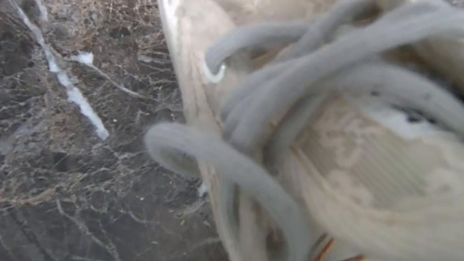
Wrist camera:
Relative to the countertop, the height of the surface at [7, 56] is 0.000 m.
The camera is 0.137 m above the countertop.
